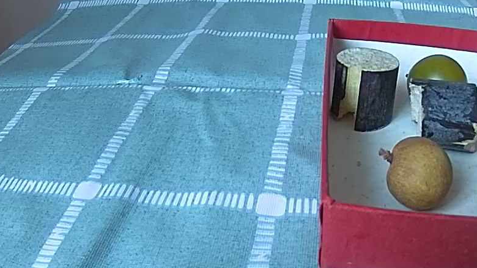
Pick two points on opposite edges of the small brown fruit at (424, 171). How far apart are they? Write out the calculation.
Real size ≈ 2.7 cm
Edges: (386, 181), (451, 165)
Size in pixels = √((451 - 386)² + (181 - 165)²) = 67 px
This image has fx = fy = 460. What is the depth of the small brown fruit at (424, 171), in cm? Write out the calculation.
Distance = focal length × real size / size in pixels = 460 × 2.7 / 67 = 18.5 cm
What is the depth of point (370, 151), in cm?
22.0
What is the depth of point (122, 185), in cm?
20.2
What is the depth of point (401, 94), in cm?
26.4
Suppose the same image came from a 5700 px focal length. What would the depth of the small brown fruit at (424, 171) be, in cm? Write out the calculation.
Distance = focal length × real size / size in pixels = 5700 × 2.7 / 67 = 229.7 cm
